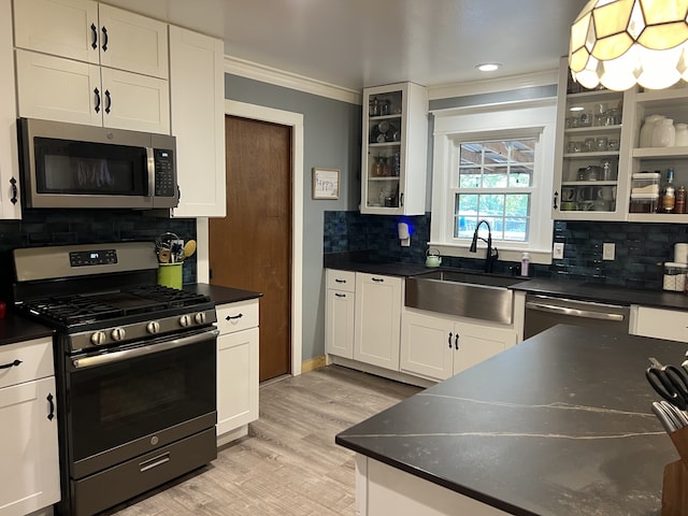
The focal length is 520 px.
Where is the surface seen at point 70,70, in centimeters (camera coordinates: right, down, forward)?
(-127, -87, 242)

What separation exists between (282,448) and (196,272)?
123 centimetres

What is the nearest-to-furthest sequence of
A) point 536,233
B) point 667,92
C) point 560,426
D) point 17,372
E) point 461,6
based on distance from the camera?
point 560,426
point 17,372
point 461,6
point 667,92
point 536,233

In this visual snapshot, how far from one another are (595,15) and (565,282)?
9.09ft

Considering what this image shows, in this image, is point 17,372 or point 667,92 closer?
point 17,372

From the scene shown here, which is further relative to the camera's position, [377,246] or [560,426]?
[377,246]

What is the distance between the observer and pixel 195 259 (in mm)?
3371

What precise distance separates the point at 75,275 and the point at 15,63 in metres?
1.01

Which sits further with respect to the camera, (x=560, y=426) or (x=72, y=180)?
(x=72, y=180)

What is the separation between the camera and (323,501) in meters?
2.50

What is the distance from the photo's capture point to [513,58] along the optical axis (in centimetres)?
340

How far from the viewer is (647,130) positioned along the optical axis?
315 centimetres

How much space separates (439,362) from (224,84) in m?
2.43

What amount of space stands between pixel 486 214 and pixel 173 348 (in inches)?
109

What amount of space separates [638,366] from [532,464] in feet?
2.95

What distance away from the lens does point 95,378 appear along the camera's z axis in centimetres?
221

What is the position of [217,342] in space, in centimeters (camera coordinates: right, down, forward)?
(-69, 46, 283)

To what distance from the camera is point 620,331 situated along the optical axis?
298cm

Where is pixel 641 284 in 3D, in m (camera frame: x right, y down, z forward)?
(1.97, 0.17, 3.45)

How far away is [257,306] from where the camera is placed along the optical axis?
3070 millimetres

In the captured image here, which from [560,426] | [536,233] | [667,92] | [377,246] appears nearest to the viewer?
[560,426]

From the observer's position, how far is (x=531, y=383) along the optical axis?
62.2 inches

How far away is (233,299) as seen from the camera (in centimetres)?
289
